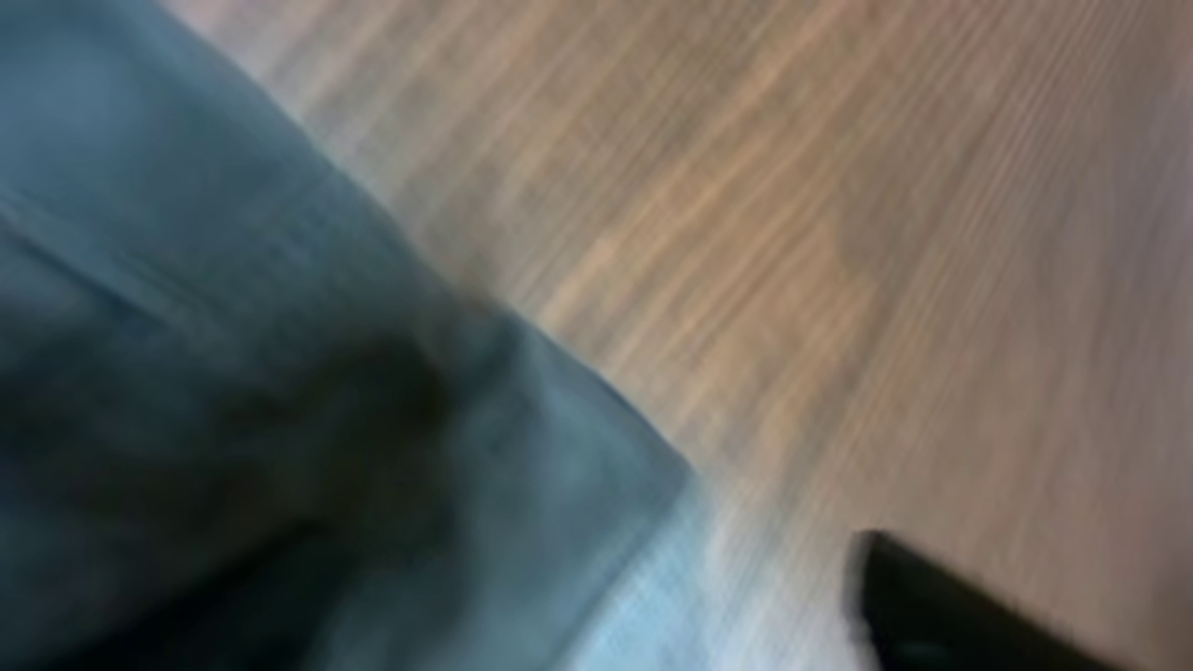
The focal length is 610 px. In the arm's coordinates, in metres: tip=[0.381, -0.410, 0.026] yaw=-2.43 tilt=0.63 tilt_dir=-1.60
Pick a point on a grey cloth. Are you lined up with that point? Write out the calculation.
Grey cloth: at (332, 483)
Where the gripper would land if it went straight down: (532, 504)
Gap right in the image ≈ -0.037 m
Gap up in the image ≈ 0.008 m
Image right, in the arm's axes = (cos(yaw), sin(yaw)) = (cos(-2.43), sin(-2.43)) = (-0.757, -0.653)
Image up, in the arm's axes = (-sin(yaw), cos(yaw)) = (0.653, -0.757)
Move = gap right · image right + gap up · image up = -0.037 · (-0.757, -0.653) + 0.008 · (0.653, -0.757) = (0.033, 0.018) m
New position = tip + move = (0.381, -0.410) + (0.033, 0.018) = (0.414, -0.392) m
Distance to move = √(0.033² + 0.018²) = 0.038 m
Lined up (within 0.02 m)? 0.038 ≥ 0.02, so no
